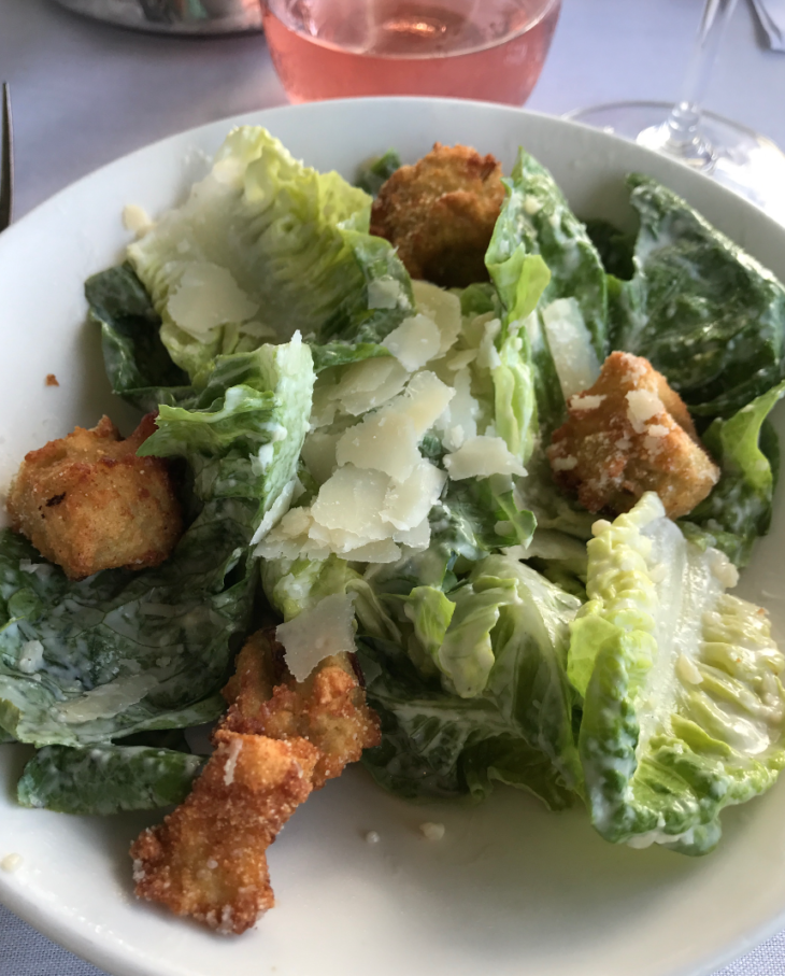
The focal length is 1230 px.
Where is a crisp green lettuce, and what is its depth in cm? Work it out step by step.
Pixel: (268, 259)
Opposite edges: (130, 262), (395, 255)
Span in the image = √((395 - 130)² + (262 - 255)²) = 265 px
Actual span ≈ 7.1 cm
Depth = focal length × actual span / span in the image = 1230 × 7.1 / 265 = 33.0 cm
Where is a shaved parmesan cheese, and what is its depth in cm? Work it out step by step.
Pixel: (108, 698)
Opposite edges: (62, 717), (157, 679)
Span in the image = √((157 - 62)² + (717 - 679)²) = 102 px
Actual span ≈ 2.3 cm
Depth = focal length × actual span / span in the image = 1230 × 2.3 / 102 = 27.7 cm
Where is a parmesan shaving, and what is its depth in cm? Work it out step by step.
Pixel: (317, 635)
Opposite edges: (286, 664), (351, 604)
Span in the image = √((351 - 286)² + (664 - 604)²) = 88 px
Actual span ≈ 1.9 cm
Depth = focal length × actual span / span in the image = 1230 × 1.9 / 88 = 26.6 cm
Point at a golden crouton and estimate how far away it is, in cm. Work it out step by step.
Pixel: (96, 500)
Opposite edges: (12, 488), (180, 513)
Span in the image = √((180 - 12)² + (513 - 488)²) = 170 px
Actual span ≈ 3.9 cm
Depth = focal length × actual span / span in the image = 1230 × 3.9 / 170 = 28.2 cm
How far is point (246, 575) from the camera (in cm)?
28.2
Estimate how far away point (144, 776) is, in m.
0.260
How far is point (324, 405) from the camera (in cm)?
29.8
